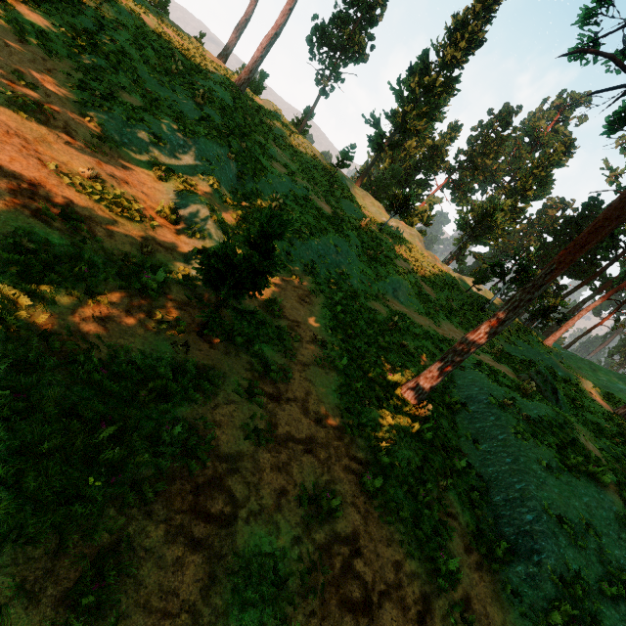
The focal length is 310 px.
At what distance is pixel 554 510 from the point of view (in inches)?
359

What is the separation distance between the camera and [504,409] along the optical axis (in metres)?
12.6

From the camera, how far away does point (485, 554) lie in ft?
27.0

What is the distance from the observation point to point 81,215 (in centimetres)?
762

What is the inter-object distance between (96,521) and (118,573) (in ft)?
2.19

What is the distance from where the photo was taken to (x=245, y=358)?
8.15 metres

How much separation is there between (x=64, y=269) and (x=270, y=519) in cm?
620

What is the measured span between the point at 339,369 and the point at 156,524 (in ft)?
22.8

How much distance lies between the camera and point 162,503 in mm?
4648

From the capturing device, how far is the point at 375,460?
8500 millimetres

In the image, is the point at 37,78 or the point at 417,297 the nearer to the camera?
the point at 37,78

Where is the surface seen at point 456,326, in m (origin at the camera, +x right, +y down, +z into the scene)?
(10.66, 0.98, 23.28)

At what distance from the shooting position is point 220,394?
678 cm

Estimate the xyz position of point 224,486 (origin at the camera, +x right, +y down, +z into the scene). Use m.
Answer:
(-1.55, 3.03, 5.47)

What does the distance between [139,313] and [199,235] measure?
163 inches

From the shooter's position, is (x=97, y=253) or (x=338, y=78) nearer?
(x=97, y=253)

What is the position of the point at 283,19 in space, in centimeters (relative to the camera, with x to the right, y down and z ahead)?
(-219, -2161, 2302)

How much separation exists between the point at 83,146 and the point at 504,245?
7520cm

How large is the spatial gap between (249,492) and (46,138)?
10510mm

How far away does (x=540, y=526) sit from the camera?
866 centimetres

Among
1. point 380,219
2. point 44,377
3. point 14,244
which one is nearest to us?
point 44,377

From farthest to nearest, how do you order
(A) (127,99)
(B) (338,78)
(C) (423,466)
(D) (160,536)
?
(B) (338,78) > (A) (127,99) > (C) (423,466) > (D) (160,536)

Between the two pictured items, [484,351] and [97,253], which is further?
[484,351]
